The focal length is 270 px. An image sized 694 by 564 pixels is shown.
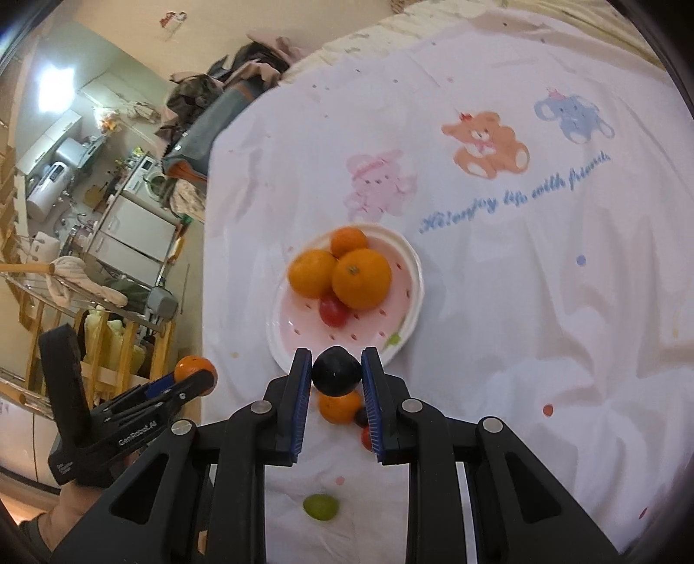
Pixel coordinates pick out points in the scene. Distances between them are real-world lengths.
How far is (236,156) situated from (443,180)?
440 millimetres

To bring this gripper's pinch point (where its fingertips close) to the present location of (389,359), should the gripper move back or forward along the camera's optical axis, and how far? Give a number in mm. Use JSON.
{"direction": "forward", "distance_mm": 99}

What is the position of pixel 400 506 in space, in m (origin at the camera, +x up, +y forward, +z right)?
(-0.185, 0.167, 0.054)

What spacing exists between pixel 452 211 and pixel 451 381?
7.10 inches

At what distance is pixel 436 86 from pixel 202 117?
1.864ft

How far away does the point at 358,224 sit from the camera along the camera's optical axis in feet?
1.05

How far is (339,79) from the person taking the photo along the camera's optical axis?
0.53 m

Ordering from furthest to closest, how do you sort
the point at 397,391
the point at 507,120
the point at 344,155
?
the point at 344,155 > the point at 507,120 > the point at 397,391

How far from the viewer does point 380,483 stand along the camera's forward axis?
0.624 feet

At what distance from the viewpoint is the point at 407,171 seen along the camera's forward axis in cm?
33.3

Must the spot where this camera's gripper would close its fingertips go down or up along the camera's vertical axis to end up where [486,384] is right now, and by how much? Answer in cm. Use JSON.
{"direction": "down", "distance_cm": 4.4}

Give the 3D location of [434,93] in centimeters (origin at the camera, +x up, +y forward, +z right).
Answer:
(34.2, 35.5, 17.2)

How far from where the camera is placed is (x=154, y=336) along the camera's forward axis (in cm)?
180.9

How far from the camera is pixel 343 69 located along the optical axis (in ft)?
1.81

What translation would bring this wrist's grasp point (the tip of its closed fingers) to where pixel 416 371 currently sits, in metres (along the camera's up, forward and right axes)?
(-0.039, 0.101, 0.072)

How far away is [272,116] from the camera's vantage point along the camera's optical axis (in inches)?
23.09

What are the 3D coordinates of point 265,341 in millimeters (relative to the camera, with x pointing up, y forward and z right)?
(-69, 338, -94)

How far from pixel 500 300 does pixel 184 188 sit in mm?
932

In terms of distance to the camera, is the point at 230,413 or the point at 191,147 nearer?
the point at 230,413

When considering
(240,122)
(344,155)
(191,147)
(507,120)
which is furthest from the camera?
(240,122)

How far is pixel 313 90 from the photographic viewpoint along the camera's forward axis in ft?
1.90

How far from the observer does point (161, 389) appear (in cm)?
20.4

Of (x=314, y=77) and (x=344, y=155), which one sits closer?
(x=344, y=155)

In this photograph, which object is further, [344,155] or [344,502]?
[344,155]

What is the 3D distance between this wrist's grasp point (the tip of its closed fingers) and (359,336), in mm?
159

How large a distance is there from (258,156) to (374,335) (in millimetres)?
479

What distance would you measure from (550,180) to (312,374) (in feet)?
1.01
